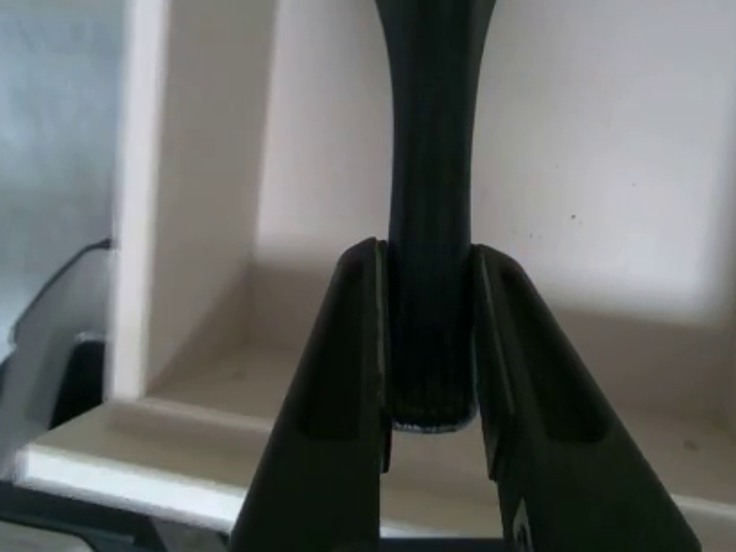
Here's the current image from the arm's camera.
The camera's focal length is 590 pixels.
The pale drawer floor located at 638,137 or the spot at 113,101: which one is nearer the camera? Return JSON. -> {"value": "pale drawer floor located at 638,137"}
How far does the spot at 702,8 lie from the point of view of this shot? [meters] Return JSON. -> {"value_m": 0.360}
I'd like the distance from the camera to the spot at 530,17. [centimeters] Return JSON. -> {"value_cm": 38.5}
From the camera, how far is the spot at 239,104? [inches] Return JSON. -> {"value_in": 14.6}
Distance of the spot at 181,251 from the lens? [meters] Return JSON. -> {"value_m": 0.326}
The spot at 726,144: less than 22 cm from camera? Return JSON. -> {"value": false}
